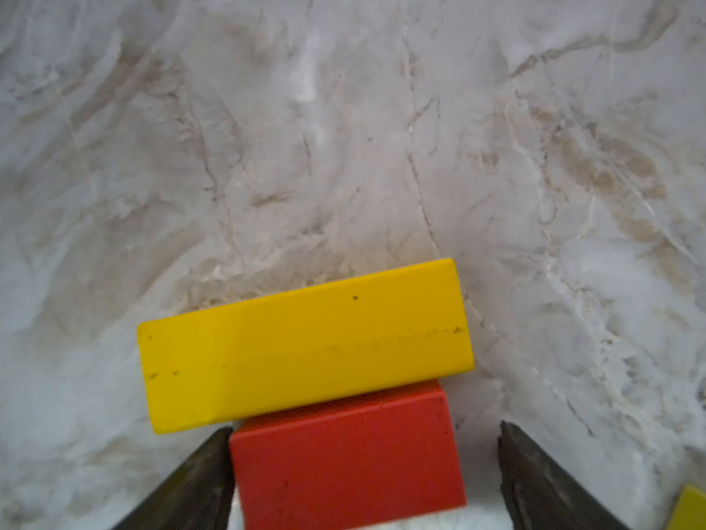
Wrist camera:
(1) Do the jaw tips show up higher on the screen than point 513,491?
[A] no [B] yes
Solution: B
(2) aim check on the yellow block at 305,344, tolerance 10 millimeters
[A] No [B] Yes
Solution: A
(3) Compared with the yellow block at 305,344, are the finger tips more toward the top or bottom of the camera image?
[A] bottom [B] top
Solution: A
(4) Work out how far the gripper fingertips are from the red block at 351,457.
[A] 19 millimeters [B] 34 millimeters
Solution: A
